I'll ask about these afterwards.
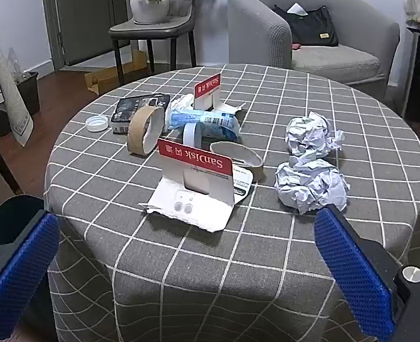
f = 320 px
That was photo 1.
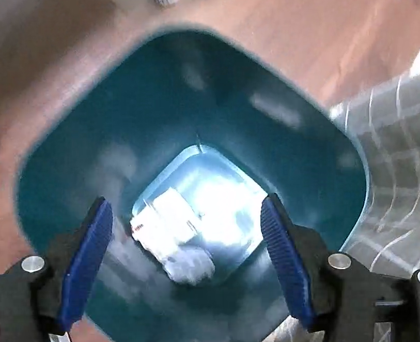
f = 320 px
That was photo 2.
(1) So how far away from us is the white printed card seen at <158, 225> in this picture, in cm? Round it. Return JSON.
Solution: {"estimate_cm": 47}
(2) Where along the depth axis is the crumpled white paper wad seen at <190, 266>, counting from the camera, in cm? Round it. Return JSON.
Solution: {"estimate_cm": 44}
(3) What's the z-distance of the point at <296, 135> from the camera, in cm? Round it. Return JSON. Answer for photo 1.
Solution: {"estimate_cm": 32}
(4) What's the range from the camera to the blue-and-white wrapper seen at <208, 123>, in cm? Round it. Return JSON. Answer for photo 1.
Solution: {"estimate_cm": 33}
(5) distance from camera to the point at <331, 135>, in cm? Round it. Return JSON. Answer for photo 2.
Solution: {"estimate_cm": 23}
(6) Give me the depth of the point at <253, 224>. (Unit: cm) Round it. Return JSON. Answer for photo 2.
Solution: {"estimate_cm": 48}
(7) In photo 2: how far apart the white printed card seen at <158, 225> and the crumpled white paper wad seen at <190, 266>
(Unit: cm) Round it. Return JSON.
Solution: {"estimate_cm": 8}
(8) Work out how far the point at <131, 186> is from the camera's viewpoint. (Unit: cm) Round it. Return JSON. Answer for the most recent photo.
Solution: {"estimate_cm": 46}
